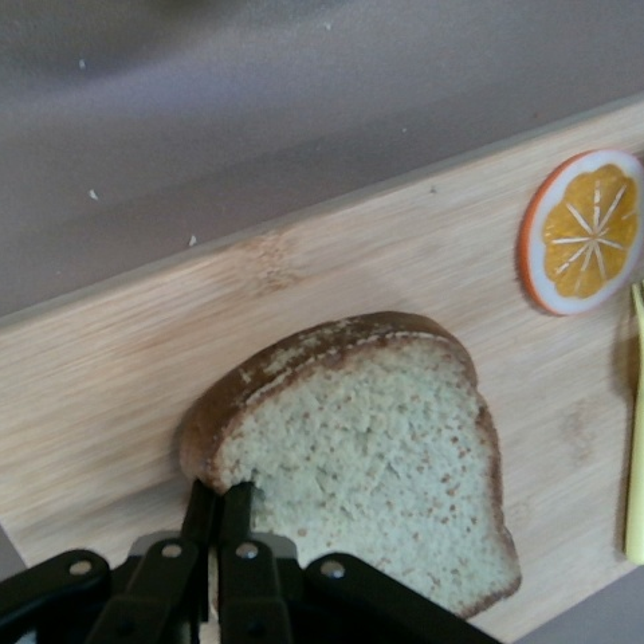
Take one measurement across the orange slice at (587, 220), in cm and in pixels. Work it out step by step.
Physical span ≈ 5.7 cm
Edge pixels: (553, 311), (614, 151)
Apparent span = √((614 − 553)² + (311 − 151)²) = 171 px
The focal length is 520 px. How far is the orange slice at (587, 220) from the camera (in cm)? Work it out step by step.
Depth = focal length × physical span ÷ apparent span = 520 × 5.7 ÷ 171 = 17.3 cm
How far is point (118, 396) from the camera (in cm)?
14.9
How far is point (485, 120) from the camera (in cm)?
17.4
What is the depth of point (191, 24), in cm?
13.8
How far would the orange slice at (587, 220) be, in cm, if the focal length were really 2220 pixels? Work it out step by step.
Depth = focal length × physical span ÷ apparent span = 2220 × 5.7 ÷ 171 = 74.0 cm
